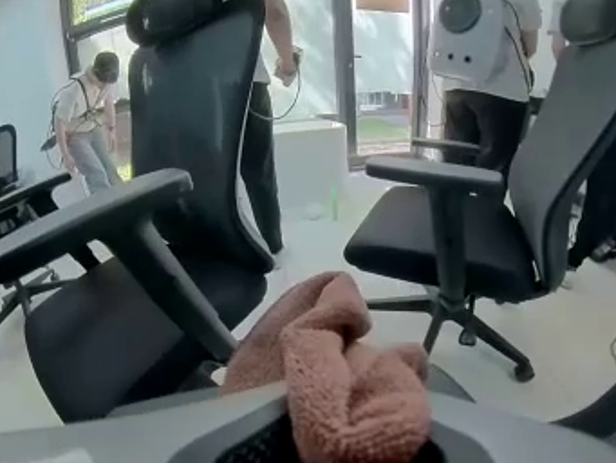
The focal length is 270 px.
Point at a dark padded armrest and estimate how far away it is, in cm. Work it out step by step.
Position in the image: (412, 170)
Endpoints: (367, 164), (504, 186)
Apparent size = √((504 − 367)² + (186 − 164)²) = 139 px
Actual size ≈ 23.2 cm
Distance = focal length × actual size ÷ apparent size = 270 × 23.2 ÷ 139 = 45.1 cm
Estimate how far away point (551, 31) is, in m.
0.752
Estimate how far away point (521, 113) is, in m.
1.068
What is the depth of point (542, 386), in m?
0.708
